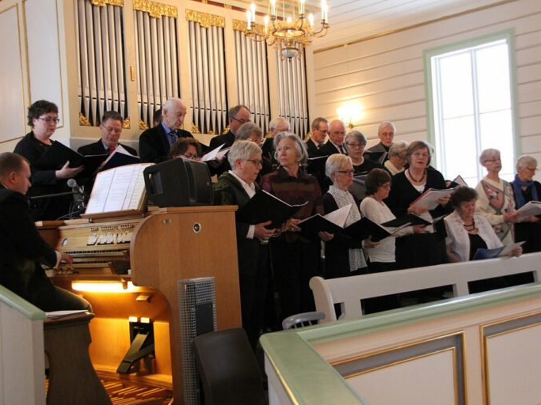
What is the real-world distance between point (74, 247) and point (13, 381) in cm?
109

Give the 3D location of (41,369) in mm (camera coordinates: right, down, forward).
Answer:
(-931, 682, 2613)

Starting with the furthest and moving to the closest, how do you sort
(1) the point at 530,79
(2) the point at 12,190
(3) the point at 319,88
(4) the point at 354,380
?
(3) the point at 319,88 > (1) the point at 530,79 > (2) the point at 12,190 > (4) the point at 354,380

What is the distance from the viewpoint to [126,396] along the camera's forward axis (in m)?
3.32

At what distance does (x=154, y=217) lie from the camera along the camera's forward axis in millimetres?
3028

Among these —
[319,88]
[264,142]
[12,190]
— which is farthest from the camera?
[319,88]

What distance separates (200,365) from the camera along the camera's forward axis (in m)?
2.76

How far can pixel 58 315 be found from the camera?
294cm

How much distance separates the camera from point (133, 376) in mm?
3608

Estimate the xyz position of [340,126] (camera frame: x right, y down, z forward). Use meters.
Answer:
(0.63, -0.69, 5.73)

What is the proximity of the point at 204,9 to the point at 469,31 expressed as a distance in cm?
395

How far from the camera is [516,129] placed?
8264 mm

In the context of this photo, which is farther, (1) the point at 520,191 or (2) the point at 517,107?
(2) the point at 517,107

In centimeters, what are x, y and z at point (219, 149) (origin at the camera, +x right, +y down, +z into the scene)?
(-32, -34, 402)

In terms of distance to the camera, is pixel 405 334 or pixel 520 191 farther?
pixel 520 191

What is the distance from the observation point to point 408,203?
4573 millimetres

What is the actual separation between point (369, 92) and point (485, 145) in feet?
6.67

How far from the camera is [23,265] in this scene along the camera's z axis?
10.4ft

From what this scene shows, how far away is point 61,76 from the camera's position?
5608 mm

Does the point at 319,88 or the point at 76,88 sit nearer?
the point at 76,88

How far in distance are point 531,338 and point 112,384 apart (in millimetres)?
2280

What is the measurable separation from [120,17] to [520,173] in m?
4.08

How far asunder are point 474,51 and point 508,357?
7.17m
